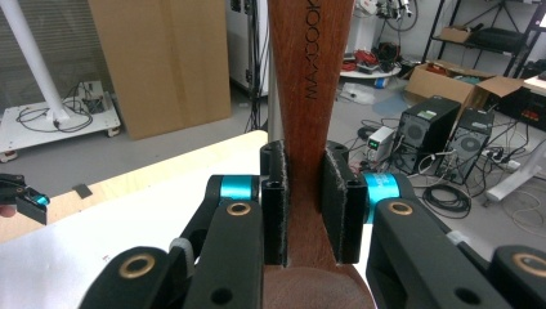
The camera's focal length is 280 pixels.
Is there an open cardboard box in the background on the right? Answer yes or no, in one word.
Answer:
Yes
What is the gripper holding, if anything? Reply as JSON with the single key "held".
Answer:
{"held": "reddish-brown wooden utensil"}
Which has the lower depth value, the spot at pixel <402, 19> or the smooth reddish wooden spoon at <308, 97>? Return JSON.
Answer:
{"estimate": "smooth reddish wooden spoon at <308, 97>"}
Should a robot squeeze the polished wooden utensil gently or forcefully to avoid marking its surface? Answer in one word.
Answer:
Gently
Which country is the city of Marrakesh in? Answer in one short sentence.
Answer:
Marrakesh is in Morocco.
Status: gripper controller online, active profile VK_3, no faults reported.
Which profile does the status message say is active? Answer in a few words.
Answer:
Profile VK_3
How far back from the lens is the spot at pixel <432, 128>? Use metres. Return JSON.
Answer:
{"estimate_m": 1.49}
